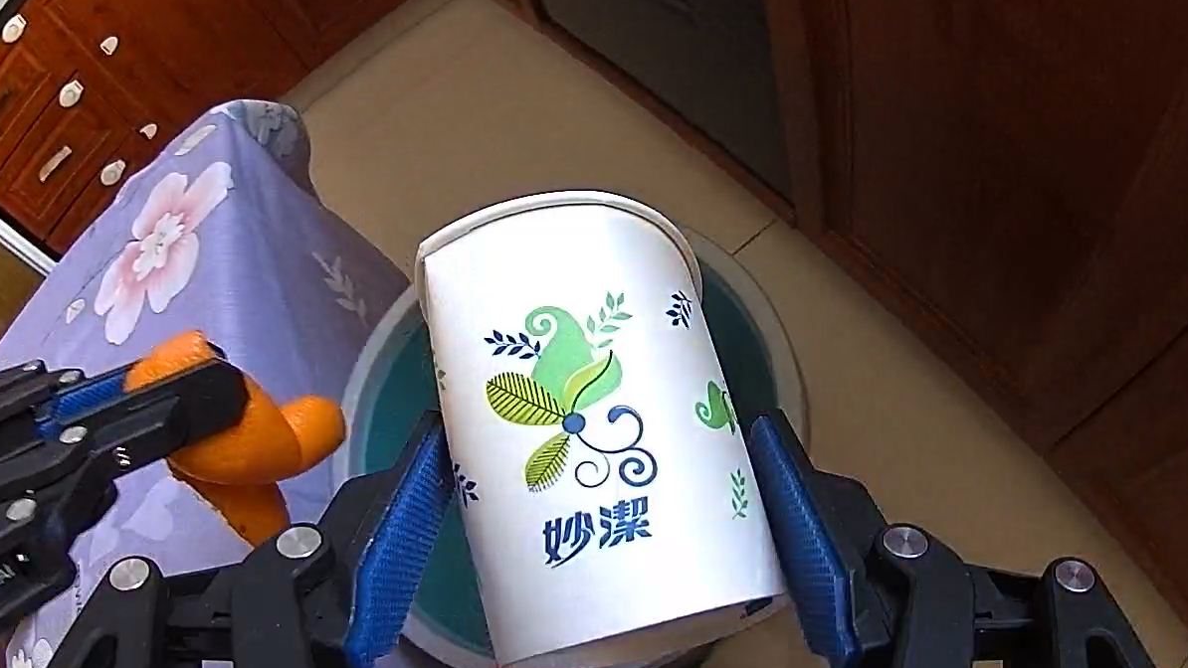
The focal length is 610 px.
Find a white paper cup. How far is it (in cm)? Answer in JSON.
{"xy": [615, 525], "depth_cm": 8.2}
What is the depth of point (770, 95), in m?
0.53
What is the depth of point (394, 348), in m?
0.32
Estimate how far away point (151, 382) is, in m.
0.12
